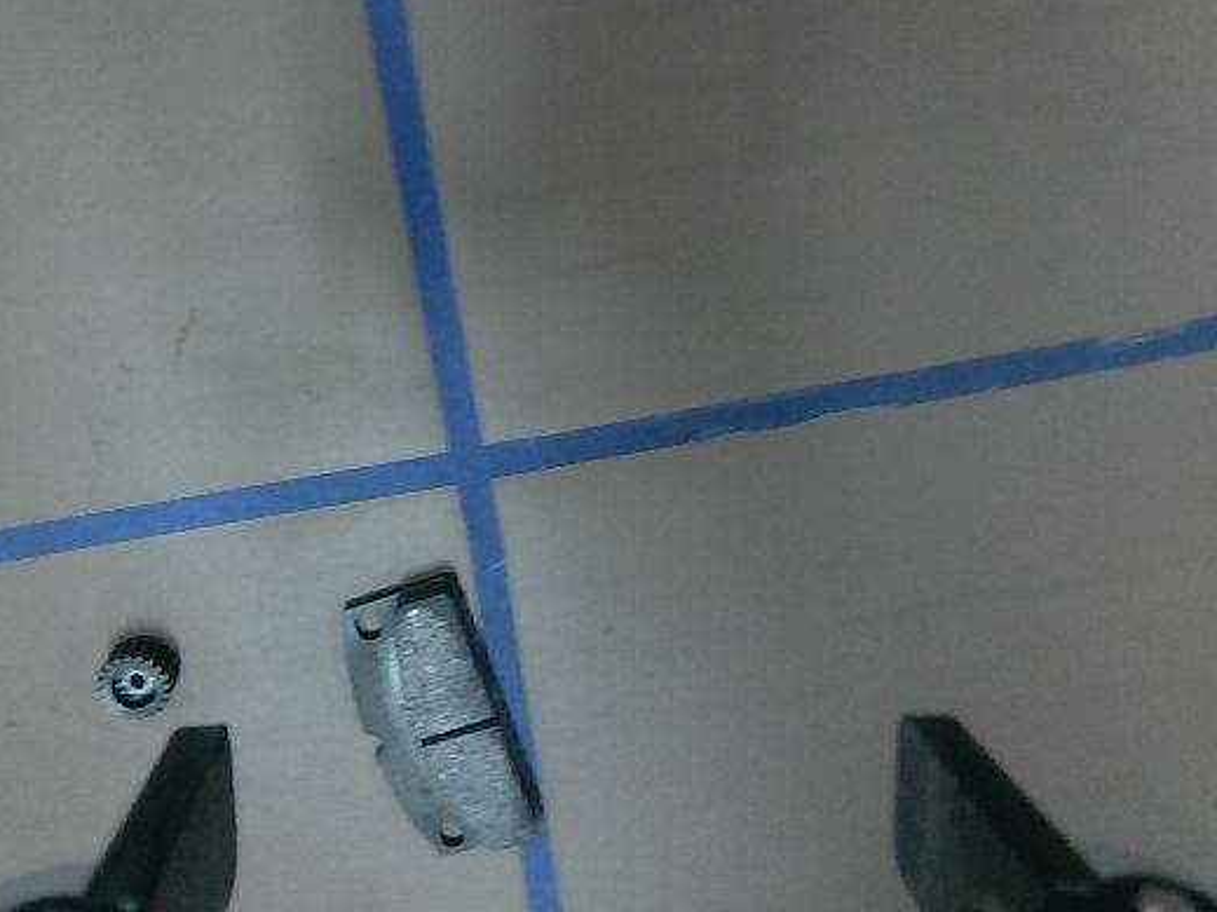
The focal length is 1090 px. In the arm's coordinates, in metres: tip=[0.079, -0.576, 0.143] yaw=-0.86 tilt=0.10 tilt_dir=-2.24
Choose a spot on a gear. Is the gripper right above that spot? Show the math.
Gear: at (141, 671)
Going straight down, the gripper lands at: (509, 446)
Gap right in the image ≈ -0.107 m
Gap up in the image ≈ -0.063 m
Image right, in the arm's axes = (cos(yaw), sin(yaw)) = (cos(-0.86), sin(-0.86)) = (0.652, -0.758)
Image up, in the arm's axes = (-sin(yaw), cos(yaw)) = (0.758, 0.652)
Move = gap right × image right + gap up × image up = -0.107 × (0.652, -0.758) + (-0.063) × (0.758, 0.652) = (-0.118, 0.040) m
Goal = tip + move = (0.079, -0.576) + (-0.118, 0.040) = (-0.039, -0.536) m
Distance to move = √((-0.118)² + 0.040²) = 0.125 m
Lined up (within 0.02 m)? 0.125 ≥ 0.02, so no
